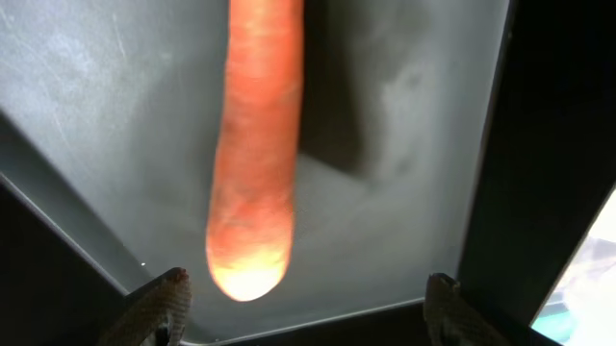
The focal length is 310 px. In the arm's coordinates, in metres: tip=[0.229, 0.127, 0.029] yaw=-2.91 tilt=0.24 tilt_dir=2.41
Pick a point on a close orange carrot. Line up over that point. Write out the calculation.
Close orange carrot: pixel (248, 232)
Going straight down, the gripper lands at: (293, 201)
Gap right in the image ~ -0.016 m
Gap up in the image ~ 0.016 m (measured in the arm's xy plane; from this camera angle, the point appears below the landing spot)
Image right, in the arm's axes = (cos(yaw), sin(yaw)) = (cos(-2.91), sin(-2.91)) = (-0.973, -0.230)
Image up, in the arm's axes = (-sin(yaw), cos(yaw)) = (0.230, -0.973)
Move = gap right * image right + gap up * image up = -0.016 * (-0.973, -0.230) + 0.016 * (0.230, -0.973) = (0.019, -0.012) m
Goal = tip + move = (0.229, 0.127) + (0.019, -0.012) = (0.248, 0.115) m
Length of the move = sqrt(0.019**2 + (-0.012)**2) = 0.022 m
Lined up before the move (within 0.02 m)? 0.022 >= 0.02, so no
